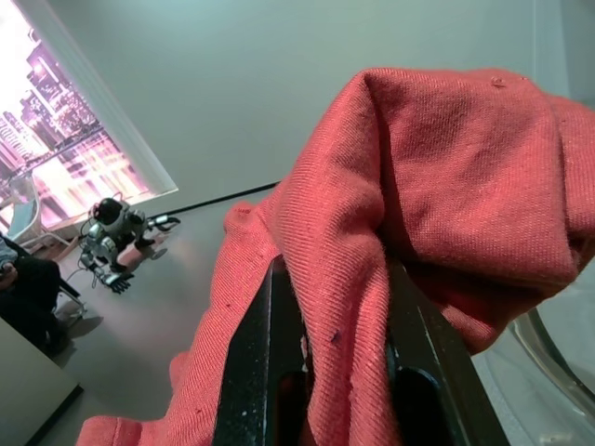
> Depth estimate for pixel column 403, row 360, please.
0.07 m from the camera.
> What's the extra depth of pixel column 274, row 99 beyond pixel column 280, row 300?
1.76 m behind.
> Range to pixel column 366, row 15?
It's about 1.46 m away.
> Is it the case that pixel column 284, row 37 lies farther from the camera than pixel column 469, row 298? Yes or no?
Yes
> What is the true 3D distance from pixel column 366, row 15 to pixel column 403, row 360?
Estimated: 1.65 m.
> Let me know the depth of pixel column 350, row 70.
The camera is 1.62 m from pixel column 350, row 70.
